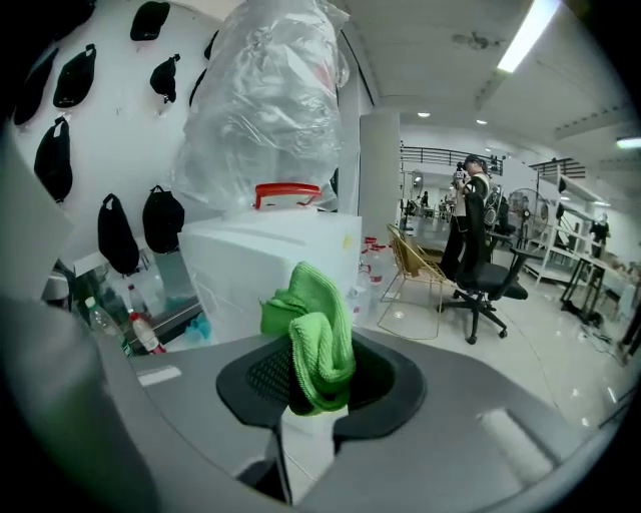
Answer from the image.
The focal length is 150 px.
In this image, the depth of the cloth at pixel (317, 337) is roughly 8.5 centimeters.
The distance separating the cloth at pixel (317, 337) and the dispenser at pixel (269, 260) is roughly 7.1 centimeters.
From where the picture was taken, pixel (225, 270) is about 15.4 centimeters away.
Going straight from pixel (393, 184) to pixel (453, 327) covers 143.3 centimeters.
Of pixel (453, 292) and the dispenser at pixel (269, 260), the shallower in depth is the dispenser at pixel (269, 260).
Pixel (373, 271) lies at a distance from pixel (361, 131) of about 147.8 centimeters.
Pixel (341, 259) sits 22.8 centimeters from the camera.
